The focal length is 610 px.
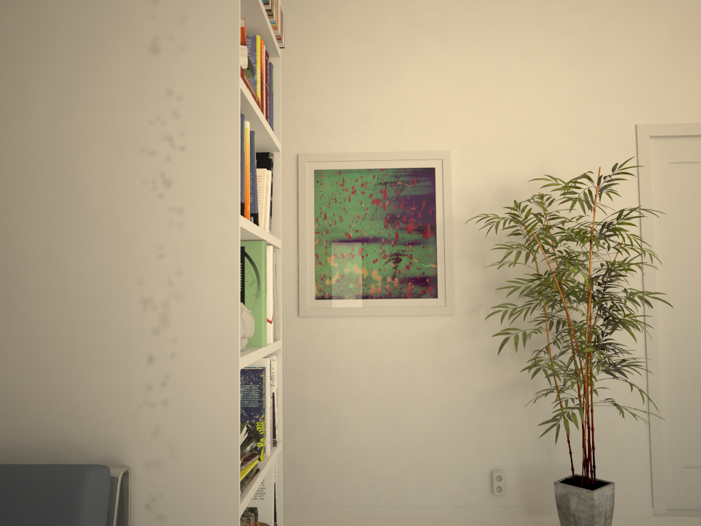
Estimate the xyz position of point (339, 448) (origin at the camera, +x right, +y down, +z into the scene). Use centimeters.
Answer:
(-6, 100, 318)

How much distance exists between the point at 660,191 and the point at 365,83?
5.53 feet

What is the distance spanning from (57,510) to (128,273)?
55 cm

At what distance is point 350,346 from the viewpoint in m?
3.22

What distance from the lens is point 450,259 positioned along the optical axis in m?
3.21

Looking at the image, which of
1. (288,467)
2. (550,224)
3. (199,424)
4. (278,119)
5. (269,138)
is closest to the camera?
(199,424)

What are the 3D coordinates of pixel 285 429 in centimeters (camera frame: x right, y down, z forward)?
(-34, 90, 320)

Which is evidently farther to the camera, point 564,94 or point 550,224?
point 564,94

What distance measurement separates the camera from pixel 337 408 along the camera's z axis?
320 cm

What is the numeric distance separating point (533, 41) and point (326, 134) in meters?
1.23

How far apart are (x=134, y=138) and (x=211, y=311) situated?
0.48m

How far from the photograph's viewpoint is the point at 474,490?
124 inches

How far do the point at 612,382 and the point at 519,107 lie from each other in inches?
60.2

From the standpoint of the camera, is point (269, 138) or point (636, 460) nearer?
point (269, 138)

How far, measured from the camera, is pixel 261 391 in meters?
1.90

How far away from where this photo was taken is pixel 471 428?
3.17 metres

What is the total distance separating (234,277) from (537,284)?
1.91 m

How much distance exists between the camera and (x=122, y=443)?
149 centimetres

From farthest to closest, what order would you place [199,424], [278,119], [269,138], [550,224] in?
[550,224] > [278,119] > [269,138] > [199,424]

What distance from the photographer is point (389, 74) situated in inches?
130

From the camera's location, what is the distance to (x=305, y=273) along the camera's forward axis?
3236 millimetres

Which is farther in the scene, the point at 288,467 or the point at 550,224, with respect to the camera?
the point at 288,467

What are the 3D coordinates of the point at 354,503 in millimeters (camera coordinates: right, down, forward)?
(23, 1273, 3161)
